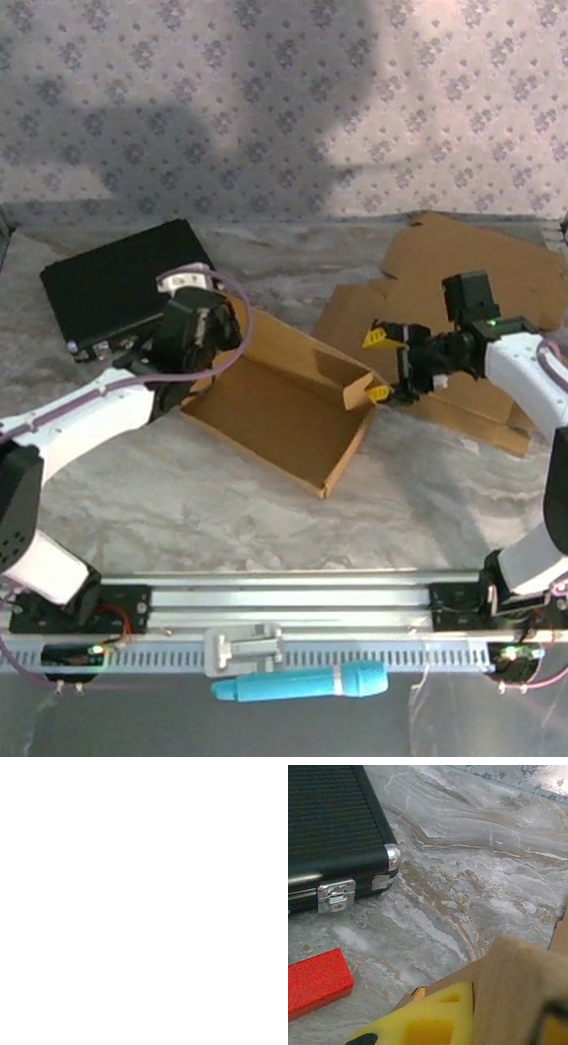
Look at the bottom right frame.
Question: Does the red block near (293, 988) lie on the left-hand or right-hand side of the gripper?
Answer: Left

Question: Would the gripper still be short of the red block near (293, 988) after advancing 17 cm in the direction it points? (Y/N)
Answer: N

